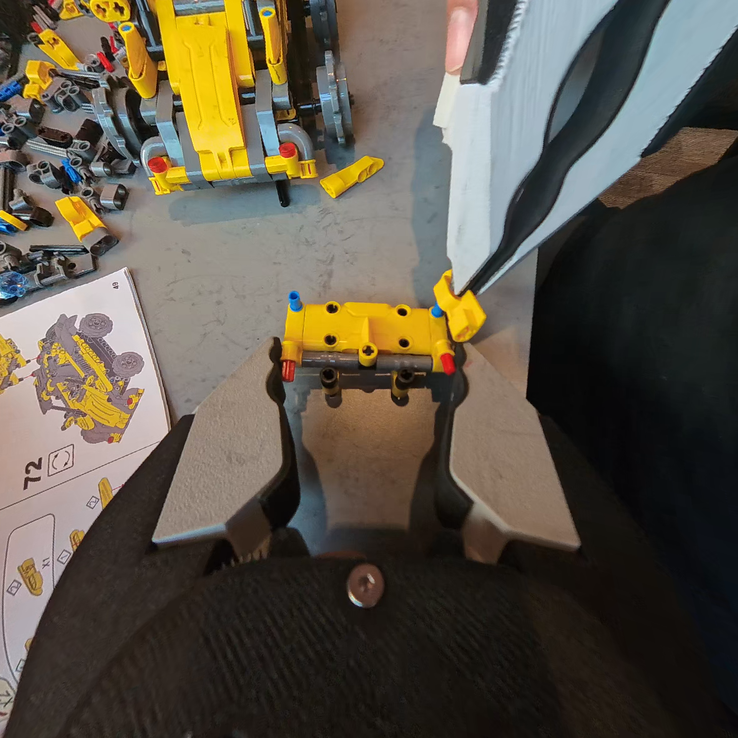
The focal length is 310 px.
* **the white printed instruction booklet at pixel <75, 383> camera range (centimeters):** 15.5
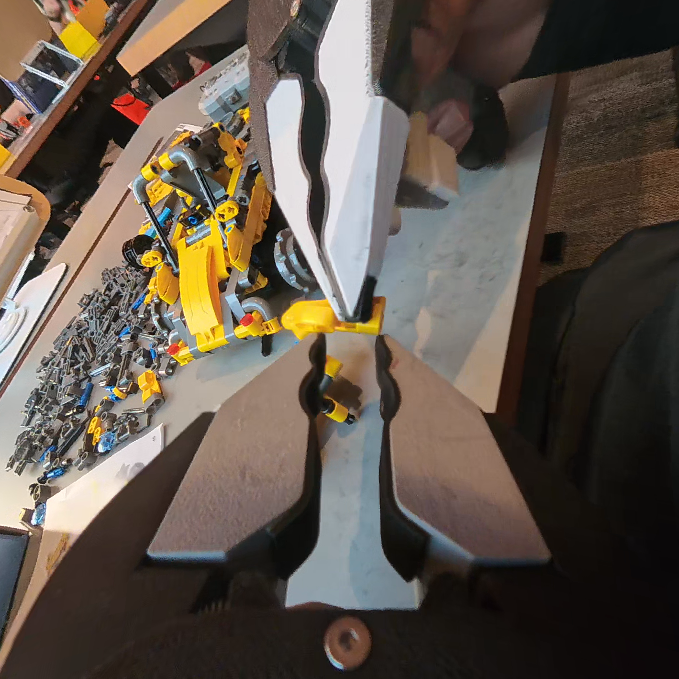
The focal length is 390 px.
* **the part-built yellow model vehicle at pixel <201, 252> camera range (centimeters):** 24.7
